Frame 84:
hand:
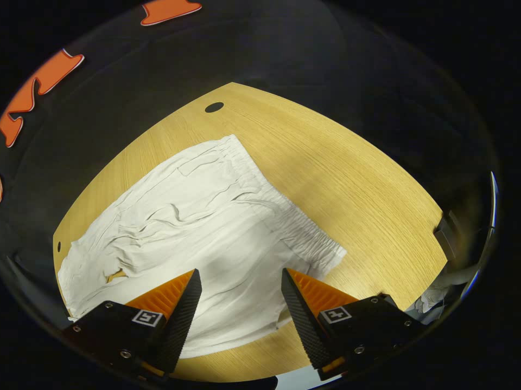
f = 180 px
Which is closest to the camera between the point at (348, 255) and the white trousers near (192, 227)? the point at (348, 255)
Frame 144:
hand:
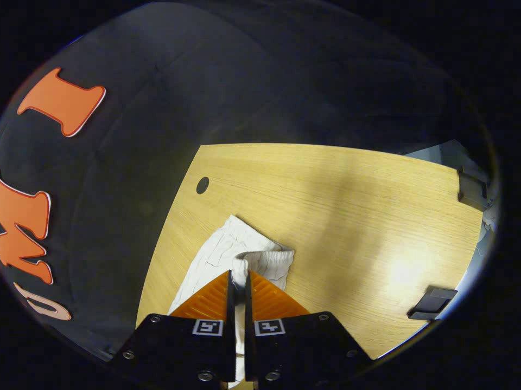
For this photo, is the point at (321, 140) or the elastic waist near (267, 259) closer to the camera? That would be the elastic waist near (267, 259).
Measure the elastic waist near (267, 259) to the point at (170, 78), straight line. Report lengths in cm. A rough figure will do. About 57 centimetres apart.
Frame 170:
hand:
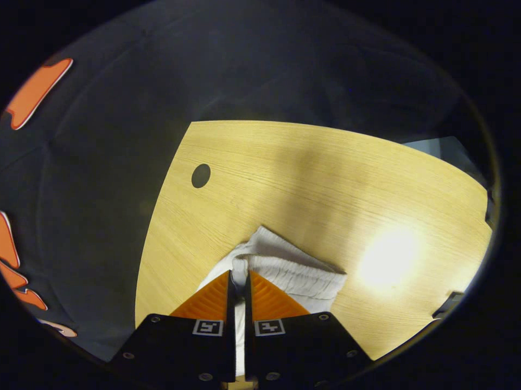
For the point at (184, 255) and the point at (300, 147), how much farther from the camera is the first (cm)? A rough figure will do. About 5 centimetres.
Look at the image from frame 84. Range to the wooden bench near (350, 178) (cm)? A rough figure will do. It's 23 centimetres away.
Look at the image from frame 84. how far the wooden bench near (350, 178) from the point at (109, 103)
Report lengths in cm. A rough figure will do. It's about 55 centimetres.
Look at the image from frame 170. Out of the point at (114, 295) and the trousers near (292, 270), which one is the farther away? It's the point at (114, 295).
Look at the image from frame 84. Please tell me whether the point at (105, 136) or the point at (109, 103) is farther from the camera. The point at (105, 136) is the farther one.
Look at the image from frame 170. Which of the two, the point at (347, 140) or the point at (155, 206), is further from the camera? The more distant is the point at (155, 206).
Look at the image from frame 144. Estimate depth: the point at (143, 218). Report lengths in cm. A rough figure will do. Estimated at 42 centimetres.
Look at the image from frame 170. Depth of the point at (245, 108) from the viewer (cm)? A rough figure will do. Approximately 43 centimetres.
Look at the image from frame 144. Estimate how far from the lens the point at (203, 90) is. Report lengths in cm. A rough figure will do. It's 42 centimetres away.
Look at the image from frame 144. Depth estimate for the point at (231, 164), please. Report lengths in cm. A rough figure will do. Roughly 41 centimetres.
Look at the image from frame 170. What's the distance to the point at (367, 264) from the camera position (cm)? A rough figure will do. Estimated at 16 centimetres.
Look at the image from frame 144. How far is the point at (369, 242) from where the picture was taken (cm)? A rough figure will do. About 18 centimetres from the camera.
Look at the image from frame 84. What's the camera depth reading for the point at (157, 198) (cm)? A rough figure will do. Somewhere near 26 centimetres.
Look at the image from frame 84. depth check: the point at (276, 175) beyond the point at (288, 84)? no
